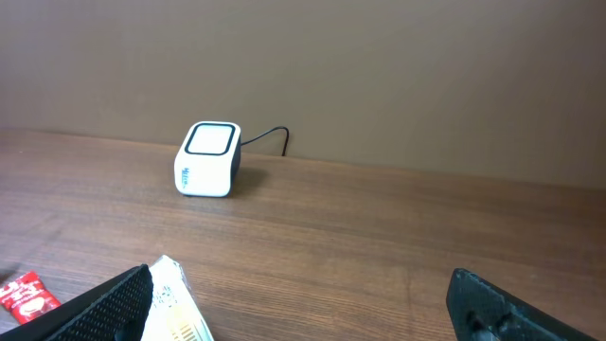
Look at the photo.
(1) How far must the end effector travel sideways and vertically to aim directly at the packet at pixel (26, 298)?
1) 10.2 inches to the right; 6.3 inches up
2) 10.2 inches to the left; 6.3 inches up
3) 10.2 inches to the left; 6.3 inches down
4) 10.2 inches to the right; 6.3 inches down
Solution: 3
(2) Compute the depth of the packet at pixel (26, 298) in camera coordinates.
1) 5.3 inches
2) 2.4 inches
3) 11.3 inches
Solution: 3
